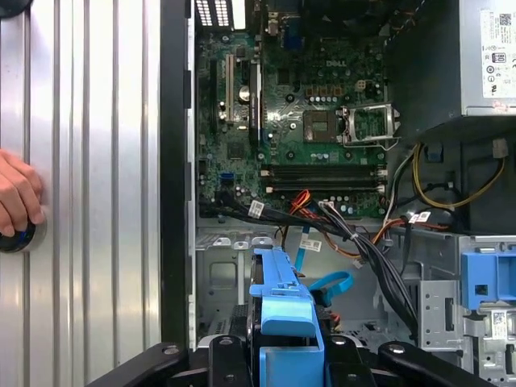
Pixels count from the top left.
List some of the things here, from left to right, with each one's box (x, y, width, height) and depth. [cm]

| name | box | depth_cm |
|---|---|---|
| green motherboard | [197, 33, 188, 185] | 41.7 |
| black cable bundle | [200, 192, 146, 46] | 36.6 |
| blue plastic drive bracket | [250, 248, 74, 139] | 11.4 |
| black cable bundle | [320, 205, 98, 138] | 31.6 |
| metal power supply | [386, 0, 130, 139] | 29.2 |
| yellow cable | [413, 144, 93, 65] | 36.9 |
| blue plastic drive bracket | [461, 252, 55, 58] | 26.2 |

